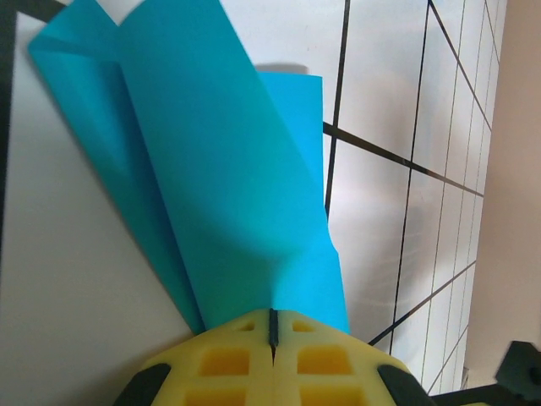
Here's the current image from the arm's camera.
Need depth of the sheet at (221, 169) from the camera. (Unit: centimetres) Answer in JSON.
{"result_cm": 7.4}
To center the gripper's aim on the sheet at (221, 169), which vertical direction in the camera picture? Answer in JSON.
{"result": "up"}
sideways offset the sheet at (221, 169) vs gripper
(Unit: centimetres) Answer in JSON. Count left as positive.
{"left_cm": 1.2}
